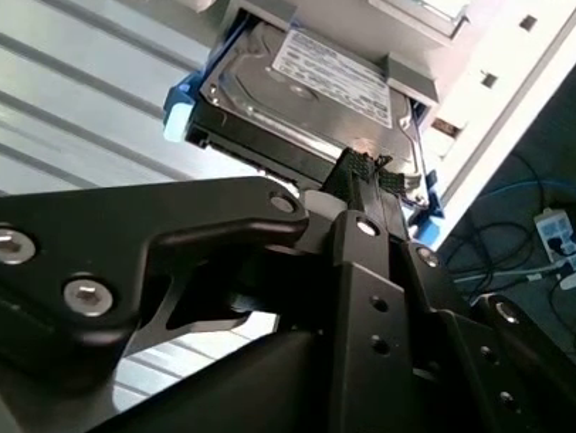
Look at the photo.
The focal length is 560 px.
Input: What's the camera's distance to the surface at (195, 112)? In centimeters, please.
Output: Roughly 21.2 cm.
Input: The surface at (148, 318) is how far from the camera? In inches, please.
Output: 3.7 in.
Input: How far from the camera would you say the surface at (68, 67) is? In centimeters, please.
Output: The depth is 37.4 cm.
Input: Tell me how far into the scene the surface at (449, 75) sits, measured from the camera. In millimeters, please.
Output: Looks like 339 mm.
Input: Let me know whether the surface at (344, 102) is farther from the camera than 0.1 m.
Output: yes
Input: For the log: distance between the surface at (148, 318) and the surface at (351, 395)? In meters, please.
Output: About 0.039 m, straight-line.
